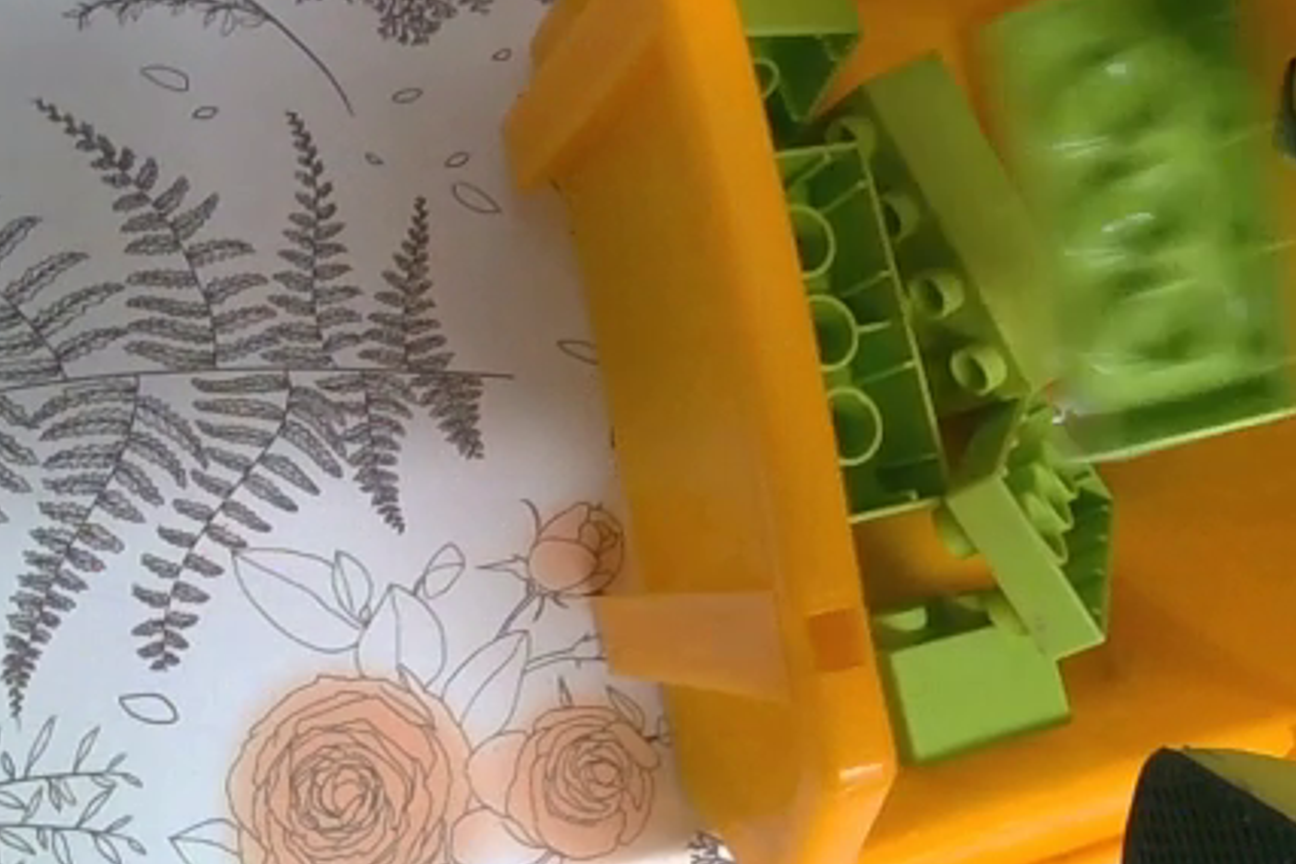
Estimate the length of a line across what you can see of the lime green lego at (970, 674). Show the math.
Physical size ≈ 2.4 cm
Edge pixels: (952, 600), (988, 745)
Size in the image = √((988 - 952)² + (745 - 600)²) = 149 px
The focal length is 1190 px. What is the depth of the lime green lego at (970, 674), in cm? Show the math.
Depth = focal length · physical size / size in the image = 1190 · 2.4 / 149 = 19.2 cm
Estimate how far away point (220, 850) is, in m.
0.191
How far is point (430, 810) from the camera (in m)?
0.201
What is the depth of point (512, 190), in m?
0.228
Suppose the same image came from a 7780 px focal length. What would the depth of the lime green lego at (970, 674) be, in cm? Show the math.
Depth = focal length · physical size / size in the image = 7780 · 2.4 / 149 = 125.3 cm
